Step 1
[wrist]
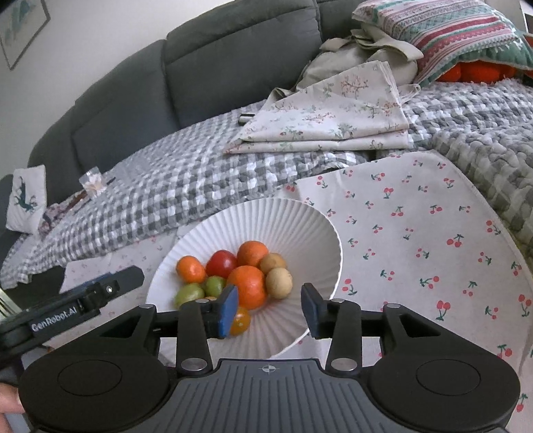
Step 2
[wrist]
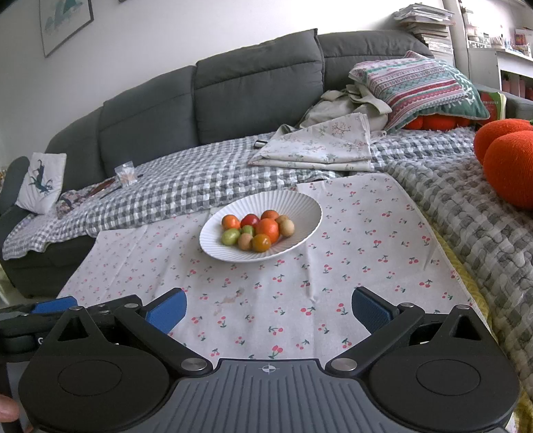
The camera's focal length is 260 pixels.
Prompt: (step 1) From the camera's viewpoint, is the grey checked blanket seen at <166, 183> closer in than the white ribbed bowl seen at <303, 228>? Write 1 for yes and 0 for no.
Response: 0

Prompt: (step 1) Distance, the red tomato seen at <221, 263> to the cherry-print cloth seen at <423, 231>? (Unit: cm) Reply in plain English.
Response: Measured point to point, the red tomato seen at <221, 263> and the cherry-print cloth seen at <423, 231> are 20.7 cm apart.

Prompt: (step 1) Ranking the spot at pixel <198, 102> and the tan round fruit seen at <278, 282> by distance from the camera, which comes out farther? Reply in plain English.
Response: Measured from the camera, the farther of the spot at pixel <198, 102> and the tan round fruit seen at <278, 282> is the spot at pixel <198, 102>.

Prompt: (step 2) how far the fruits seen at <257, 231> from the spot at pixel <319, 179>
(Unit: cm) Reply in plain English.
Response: The actual distance between the fruits seen at <257, 231> and the spot at pixel <319, 179> is close to 21.3 cm.

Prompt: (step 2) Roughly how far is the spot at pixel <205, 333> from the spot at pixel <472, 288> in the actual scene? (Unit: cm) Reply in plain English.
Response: The vector from the spot at pixel <205, 333> to the spot at pixel <472, 288> has a length of 33.5 cm.

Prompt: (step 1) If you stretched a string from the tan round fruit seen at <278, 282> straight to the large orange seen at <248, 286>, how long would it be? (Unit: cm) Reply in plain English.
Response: The tan round fruit seen at <278, 282> and the large orange seen at <248, 286> sit about 2.7 cm from each other.

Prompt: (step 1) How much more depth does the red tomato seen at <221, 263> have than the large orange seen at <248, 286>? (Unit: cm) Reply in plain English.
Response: The difference in camera distance, the red tomato seen at <221, 263> minus the large orange seen at <248, 286>, is 3.9 cm.

